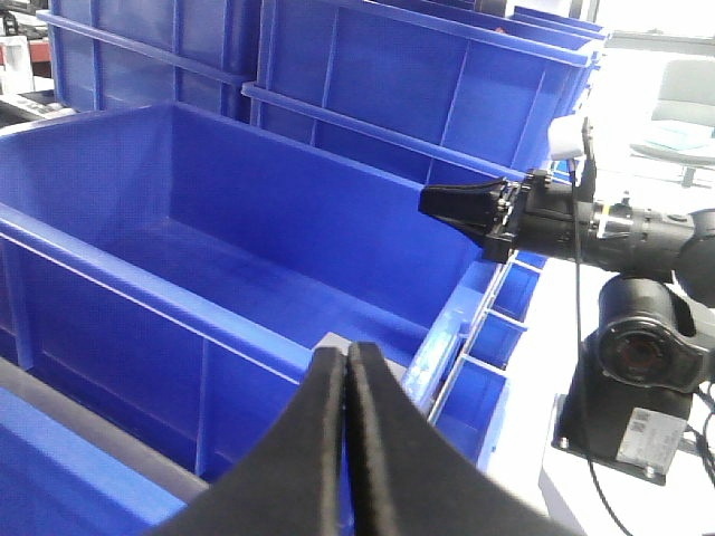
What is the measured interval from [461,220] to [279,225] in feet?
0.95

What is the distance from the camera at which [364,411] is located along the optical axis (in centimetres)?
9.2

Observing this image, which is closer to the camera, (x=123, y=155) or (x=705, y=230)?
(x=705, y=230)

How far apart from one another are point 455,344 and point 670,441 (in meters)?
0.23

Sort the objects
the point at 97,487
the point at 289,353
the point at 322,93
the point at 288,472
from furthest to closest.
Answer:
1. the point at 322,93
2. the point at 289,353
3. the point at 97,487
4. the point at 288,472

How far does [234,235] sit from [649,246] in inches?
19.70

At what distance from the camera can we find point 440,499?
0.214ft

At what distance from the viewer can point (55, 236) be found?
0.40 m

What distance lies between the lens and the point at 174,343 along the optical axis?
1.220 ft

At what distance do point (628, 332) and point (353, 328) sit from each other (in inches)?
11.98

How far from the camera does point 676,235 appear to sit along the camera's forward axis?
0.41 metres

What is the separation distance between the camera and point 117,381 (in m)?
0.43

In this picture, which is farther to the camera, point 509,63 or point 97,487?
point 509,63

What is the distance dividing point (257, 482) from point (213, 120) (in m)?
0.67

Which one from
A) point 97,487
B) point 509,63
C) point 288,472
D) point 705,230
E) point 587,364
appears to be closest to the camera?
point 288,472

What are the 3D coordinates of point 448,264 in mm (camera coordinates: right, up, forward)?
(119, -23, 621)

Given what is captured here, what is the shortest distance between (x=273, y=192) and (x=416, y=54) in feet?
0.84

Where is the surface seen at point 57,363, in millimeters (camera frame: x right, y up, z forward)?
(-235, -99, 459)

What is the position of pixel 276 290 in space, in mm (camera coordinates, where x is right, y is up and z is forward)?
(-82, -58, 677)

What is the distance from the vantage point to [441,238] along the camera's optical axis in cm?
61.4

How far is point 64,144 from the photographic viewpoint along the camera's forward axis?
0.59 m

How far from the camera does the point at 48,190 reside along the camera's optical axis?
0.59 metres

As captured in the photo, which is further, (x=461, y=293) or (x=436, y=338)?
(x=461, y=293)
